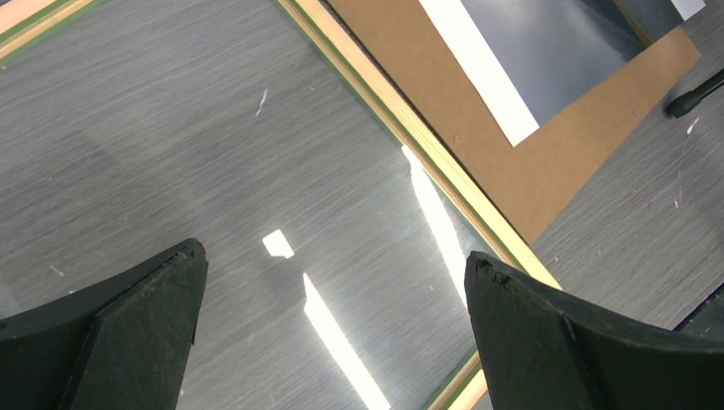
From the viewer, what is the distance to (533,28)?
16.22 inches

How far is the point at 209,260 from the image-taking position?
0.310 meters

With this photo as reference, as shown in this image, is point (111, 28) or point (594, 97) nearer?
point (111, 28)

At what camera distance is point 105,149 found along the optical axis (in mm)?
297

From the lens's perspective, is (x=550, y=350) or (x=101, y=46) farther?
(x=101, y=46)

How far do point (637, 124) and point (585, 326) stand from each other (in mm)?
442

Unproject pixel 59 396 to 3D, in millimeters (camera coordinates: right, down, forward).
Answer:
(-51, 32, 70)

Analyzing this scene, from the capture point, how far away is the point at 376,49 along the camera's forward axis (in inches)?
14.24

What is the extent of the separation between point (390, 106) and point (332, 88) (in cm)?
5.1

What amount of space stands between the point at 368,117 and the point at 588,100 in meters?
0.224

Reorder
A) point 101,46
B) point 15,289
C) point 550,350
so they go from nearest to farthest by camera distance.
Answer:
point 550,350
point 15,289
point 101,46

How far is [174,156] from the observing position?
310 millimetres

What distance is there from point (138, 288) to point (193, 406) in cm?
24.0

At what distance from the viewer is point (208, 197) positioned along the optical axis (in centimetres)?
31.4

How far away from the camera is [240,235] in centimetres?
31.8

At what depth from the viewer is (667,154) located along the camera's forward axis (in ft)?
1.474

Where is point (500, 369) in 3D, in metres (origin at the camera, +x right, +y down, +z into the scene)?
(0.038, 0.045, 0.119)

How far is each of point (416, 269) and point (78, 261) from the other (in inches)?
9.82

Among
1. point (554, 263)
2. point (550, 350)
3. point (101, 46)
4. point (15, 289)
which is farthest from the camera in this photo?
point (554, 263)

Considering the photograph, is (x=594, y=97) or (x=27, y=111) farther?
(x=594, y=97)

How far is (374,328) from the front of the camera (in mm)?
340

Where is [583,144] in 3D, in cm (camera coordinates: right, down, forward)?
(20.9, -5.7, 41.4)

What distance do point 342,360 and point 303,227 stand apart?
0.351 ft
